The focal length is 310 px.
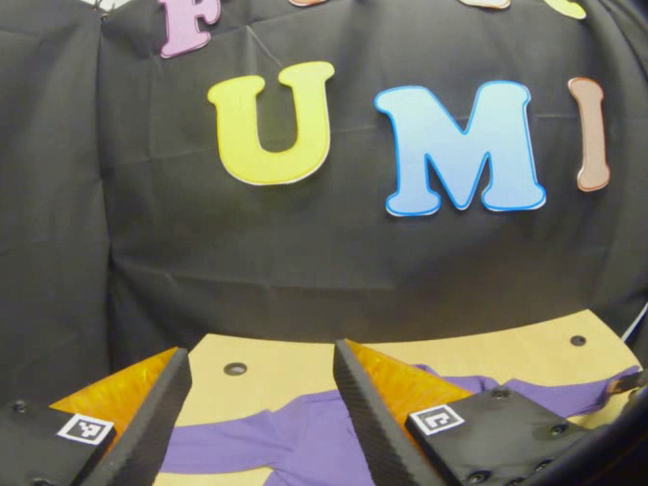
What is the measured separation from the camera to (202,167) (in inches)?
31.34

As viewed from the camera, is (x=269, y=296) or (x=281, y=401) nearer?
(x=281, y=401)

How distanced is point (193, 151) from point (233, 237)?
317 millimetres

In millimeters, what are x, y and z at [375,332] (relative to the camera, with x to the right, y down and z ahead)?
(146, 270, 782)

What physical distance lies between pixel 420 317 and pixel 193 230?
69.0cm

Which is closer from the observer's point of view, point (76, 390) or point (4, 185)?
point (4, 185)

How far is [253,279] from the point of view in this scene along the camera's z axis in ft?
2.67

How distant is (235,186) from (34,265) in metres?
0.72

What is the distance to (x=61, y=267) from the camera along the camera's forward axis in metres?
0.74

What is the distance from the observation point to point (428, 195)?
26.39 inches

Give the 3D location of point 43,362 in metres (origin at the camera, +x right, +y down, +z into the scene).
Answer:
(-0.835, 0.487, 0.597)

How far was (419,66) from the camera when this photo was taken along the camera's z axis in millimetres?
602

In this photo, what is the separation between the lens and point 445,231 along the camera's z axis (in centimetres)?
69.5

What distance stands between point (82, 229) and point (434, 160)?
3.706ft

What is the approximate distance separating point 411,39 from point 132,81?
0.95 m

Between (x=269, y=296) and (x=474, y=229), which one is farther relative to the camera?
(x=269, y=296)

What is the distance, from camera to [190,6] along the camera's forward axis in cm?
69.0

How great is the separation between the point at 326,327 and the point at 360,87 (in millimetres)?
690

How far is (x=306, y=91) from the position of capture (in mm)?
677

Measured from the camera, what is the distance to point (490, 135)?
61.0 cm

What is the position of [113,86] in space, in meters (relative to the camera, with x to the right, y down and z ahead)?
(-0.772, -0.670, 0.814)
